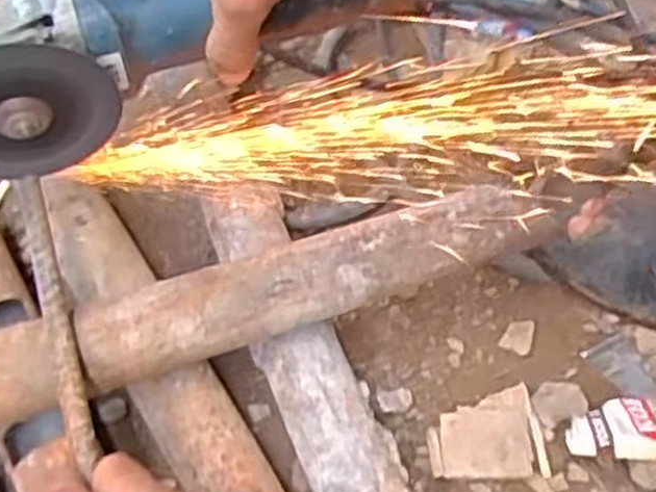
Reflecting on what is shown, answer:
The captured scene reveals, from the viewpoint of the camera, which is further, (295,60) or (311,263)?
(295,60)

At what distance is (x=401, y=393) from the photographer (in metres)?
0.534

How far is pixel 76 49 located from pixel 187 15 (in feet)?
0.205

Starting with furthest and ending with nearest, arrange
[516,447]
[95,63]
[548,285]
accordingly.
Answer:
[548,285] > [516,447] > [95,63]

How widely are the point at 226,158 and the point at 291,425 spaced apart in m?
0.159

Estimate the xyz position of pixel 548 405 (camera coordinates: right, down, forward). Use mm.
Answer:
(138, 99, 528)

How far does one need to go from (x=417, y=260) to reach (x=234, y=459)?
148 millimetres

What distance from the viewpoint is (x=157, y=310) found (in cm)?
43.2

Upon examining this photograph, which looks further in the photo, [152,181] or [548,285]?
[548,285]

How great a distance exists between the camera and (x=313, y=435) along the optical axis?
46.0 centimetres

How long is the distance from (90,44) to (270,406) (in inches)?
9.53

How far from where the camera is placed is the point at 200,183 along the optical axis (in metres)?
0.493

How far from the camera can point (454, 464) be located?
0.504 metres

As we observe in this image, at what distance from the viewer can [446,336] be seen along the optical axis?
0.559 metres

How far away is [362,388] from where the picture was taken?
0.483 metres

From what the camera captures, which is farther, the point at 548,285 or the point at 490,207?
the point at 548,285

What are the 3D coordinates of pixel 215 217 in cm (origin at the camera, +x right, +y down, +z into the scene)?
(-7.4, -1.9, 54.4)

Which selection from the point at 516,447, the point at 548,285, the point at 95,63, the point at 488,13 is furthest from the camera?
the point at 488,13

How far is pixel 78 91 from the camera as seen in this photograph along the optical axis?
1.349 ft

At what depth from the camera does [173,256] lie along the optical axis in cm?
57.6

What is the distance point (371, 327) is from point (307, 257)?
0.367ft

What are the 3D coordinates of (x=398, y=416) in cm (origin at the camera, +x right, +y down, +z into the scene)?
(4.4, 10.6, 52.5)

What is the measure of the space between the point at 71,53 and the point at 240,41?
86 mm
